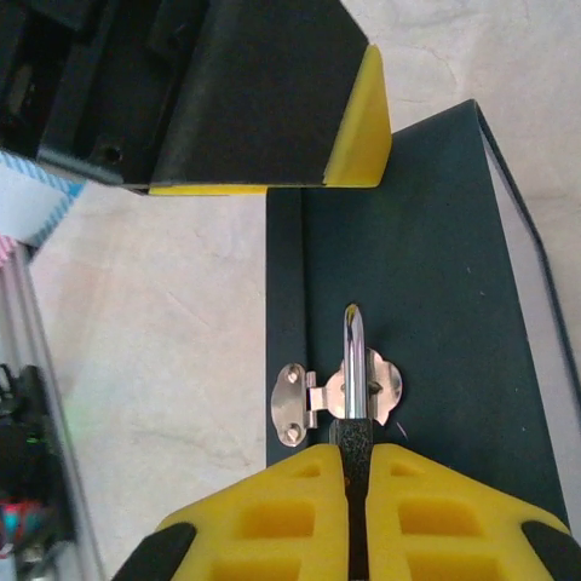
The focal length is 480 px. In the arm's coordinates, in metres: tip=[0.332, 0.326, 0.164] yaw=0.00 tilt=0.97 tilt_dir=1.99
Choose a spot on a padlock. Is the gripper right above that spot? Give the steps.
Padlock: at (355, 433)
Spot straight below the gripper: (526, 481)
Error right in the image ~ 0.002 m
Error up in the image ~ 0.006 m
Image right, in the arm's axes = (cos(yaw), sin(yaw)) = (cos(0.00), sin(0.00)) = (1.000, 0.000)
Image up, in the arm's axes = (-sin(yaw), cos(yaw)) = (0.000, 1.000)
Move = error right * image right + error up * image up = 0.002 * (1.000, 0.000) + 0.006 * (0.000, 1.000) = (0.002, 0.006) m
Goal = tip + move = (0.332, 0.326) + (0.002, 0.006) = (0.334, 0.332) m
Distance to move = sqrt(0.002**2 + 0.006**2) = 0.006 m
Lined up (within 0.02 m)? 0.006 < 0.02, so yes
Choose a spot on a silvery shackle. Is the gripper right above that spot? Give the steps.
Silvery shackle: at (352, 357)
Spot straight below the gripper: (526, 481)
Error right in the image ~ -0.003 m
Error up in the image ~ 0.024 m
Image right, in the arm's axes = (cos(yaw), sin(yaw)) = (cos(0.00), sin(0.00)) = (1.000, 0.000)
Image up, in the arm's axes = (-sin(yaw), cos(yaw)) = (0.000, 1.000)
Move = error right * image right + error up * image up = -0.003 * (1.000, 0.000) + 0.024 * (0.000, 1.000) = (-0.003, 0.024) m
Goal = tip + move = (0.332, 0.326) + (-0.003, 0.024) = (0.329, 0.350) m
Distance to move = sqrt((-0.003)**2 + 0.024**2) = 0.024 m
Lined up (within 0.02 m)? 0.024 >= 0.02, so no
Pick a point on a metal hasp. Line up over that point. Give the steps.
Metal hasp: at (320, 396)
Spot straight below the gripper: (526, 481)
Error right in the image ~ -0.023 m
Error up in the image ~ 0.020 m
Image right, in the arm's axes = (cos(yaw), sin(yaw)) = (cos(0.00), sin(0.00)) = (1.000, 0.000)
Image up, in the arm's axes = (-sin(yaw), cos(yaw)) = (0.000, 1.000)
Move = error right * image right + error up * image up = -0.023 * (1.000, 0.000) + 0.020 * (0.000, 1.000) = (-0.023, 0.020) m
Goal = tip + move = (0.332, 0.326) + (-0.023, 0.020) = (0.309, 0.346) m
Distance to move = sqrt((-0.023)**2 + 0.020**2) = 0.030 m
Lined up to begin with (within 0.02 m)? 0.030 >= 0.02, so no
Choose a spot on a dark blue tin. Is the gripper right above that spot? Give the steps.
Dark blue tin: at (439, 279)
Spot straight below the gripper: (526, 481)
Error right in the image ~ 0.012 m, after correcting for the viewing angle (in raw pixels, the point is left of the landing spot)
Error up in the image ~ 0.046 m
Image right, in the arm's axes = (cos(yaw), sin(yaw)) = (cos(0.00), sin(0.00)) = (1.000, 0.000)
Image up, in the arm's axes = (-sin(yaw), cos(yaw)) = (0.000, 1.000)
Move = error right * image right + error up * image up = 0.012 * (1.000, 0.000) + 0.046 * (0.000, 1.000) = (0.012, 0.046) m
Goal = tip + move = (0.332, 0.326) + (0.012, 0.046) = (0.344, 0.372) m
Distance to move = sqrt(0.012**2 + 0.046**2) = 0.048 m
Lined up (within 0.02 m)? 0.048 >= 0.02, so no
